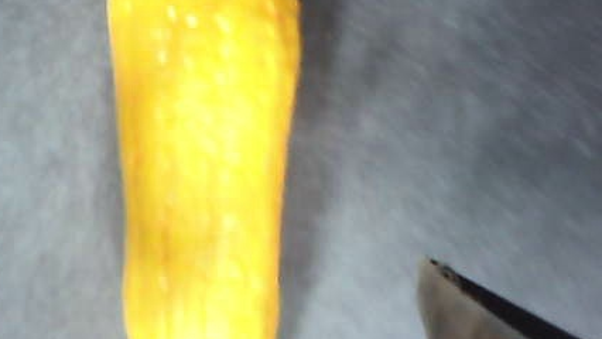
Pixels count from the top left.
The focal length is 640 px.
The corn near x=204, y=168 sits 2.3 cm from the gripper's fingertips.
